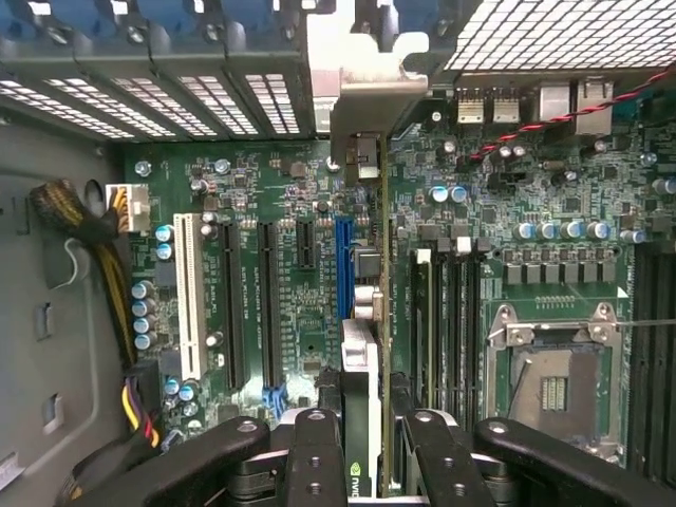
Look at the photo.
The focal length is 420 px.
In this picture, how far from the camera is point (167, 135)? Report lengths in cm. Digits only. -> 20.5
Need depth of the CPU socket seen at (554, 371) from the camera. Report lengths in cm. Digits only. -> 23.1
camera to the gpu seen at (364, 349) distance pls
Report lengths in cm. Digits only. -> 13.8
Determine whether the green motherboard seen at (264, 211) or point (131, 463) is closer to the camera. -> point (131, 463)
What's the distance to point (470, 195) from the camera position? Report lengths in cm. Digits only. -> 22.5
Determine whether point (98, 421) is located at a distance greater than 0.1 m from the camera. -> Yes.
